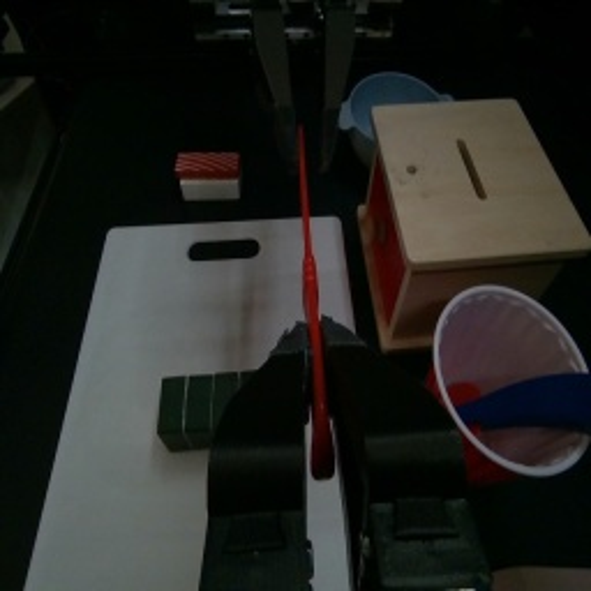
Q1. Judging from the image, how far is the white cutting board at (137, 324) from point (571, 492)? (in centimeters) A rough figure will do.
A1. About 42 cm

Q2. Locate the red-and-white toy and estimate the distance from the camera (centimeters).
A2. (206, 169), 43 cm

Q3. How far does the camera sit from point (372, 356)? (in centimeters) A rough figure will do.
A3. About 10 cm

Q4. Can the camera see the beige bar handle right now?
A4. No

